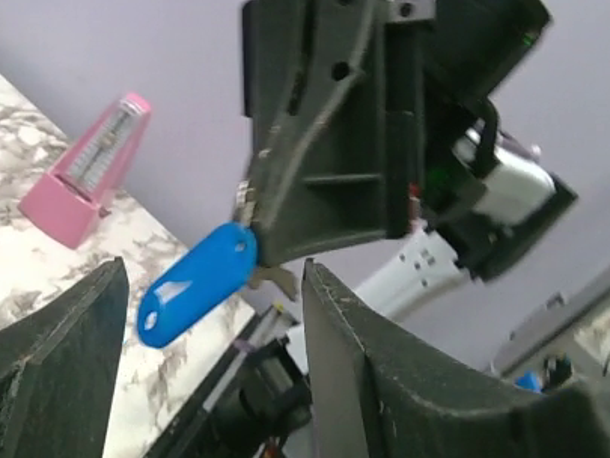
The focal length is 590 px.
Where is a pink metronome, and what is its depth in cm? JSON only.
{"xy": [65, 204], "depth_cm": 74.2}
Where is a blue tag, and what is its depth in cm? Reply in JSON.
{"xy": [216, 267], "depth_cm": 16.3}
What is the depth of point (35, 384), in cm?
8.1
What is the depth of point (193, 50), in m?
0.904
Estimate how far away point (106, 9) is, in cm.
93.6
